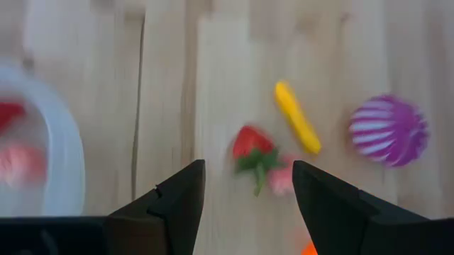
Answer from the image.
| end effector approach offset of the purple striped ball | 2.3 inches |
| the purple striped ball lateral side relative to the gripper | right |
